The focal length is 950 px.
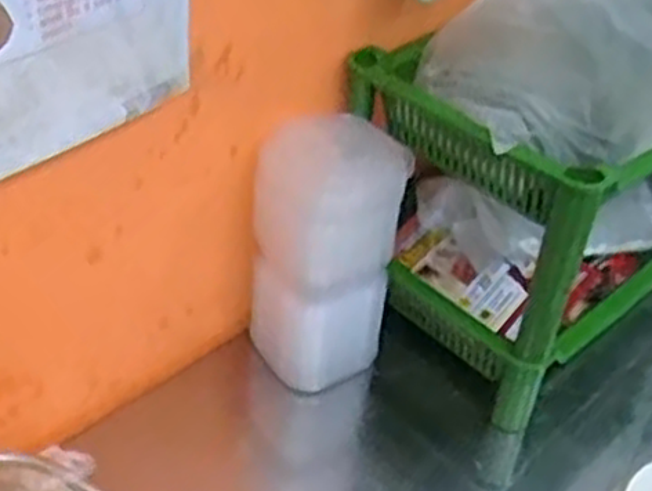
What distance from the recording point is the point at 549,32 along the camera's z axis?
50.6 cm

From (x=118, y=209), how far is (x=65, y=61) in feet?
0.368

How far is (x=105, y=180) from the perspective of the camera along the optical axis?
0.532m

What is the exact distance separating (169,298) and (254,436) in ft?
0.578

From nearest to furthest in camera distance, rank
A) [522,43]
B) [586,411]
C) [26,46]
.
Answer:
1. [26,46]
2. [522,43]
3. [586,411]

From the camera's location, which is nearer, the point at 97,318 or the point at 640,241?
the point at 97,318

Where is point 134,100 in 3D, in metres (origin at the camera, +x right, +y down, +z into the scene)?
(-0.103, -0.078, 0.512)

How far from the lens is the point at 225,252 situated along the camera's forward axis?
65.3cm

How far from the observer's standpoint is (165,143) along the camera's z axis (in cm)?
55.2

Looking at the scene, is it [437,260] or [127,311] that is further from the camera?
[437,260]

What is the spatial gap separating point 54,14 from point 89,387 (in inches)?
10.74

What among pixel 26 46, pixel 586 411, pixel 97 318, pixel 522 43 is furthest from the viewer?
pixel 586 411

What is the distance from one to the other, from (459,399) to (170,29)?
35.8 cm

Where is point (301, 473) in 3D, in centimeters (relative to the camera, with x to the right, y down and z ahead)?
(-1.9, 18.2, 77.3)

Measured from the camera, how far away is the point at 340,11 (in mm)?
603

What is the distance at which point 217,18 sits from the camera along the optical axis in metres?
0.529

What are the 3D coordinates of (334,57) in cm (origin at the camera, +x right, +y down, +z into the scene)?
(0.6, -12.3, 62.0)

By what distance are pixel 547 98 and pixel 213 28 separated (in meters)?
0.196

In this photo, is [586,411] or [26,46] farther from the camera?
[586,411]

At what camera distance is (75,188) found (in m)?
0.519

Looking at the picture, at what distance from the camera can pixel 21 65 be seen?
447 mm

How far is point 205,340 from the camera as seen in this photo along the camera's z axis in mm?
690

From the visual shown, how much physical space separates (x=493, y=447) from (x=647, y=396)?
0.119m
